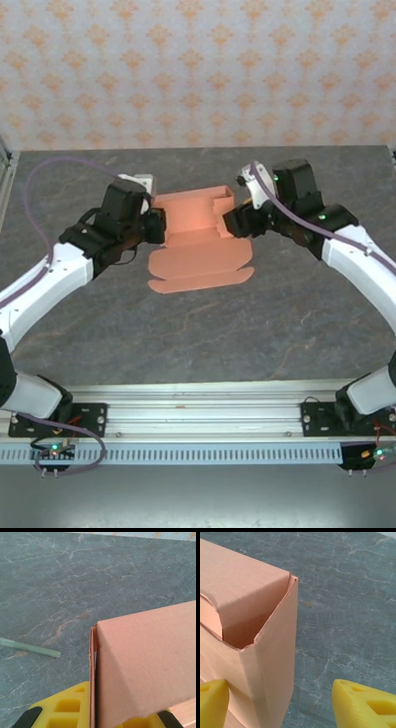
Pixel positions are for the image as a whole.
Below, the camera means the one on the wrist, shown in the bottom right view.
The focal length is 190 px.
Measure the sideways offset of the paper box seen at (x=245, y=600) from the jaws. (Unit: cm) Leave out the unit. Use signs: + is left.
1.4
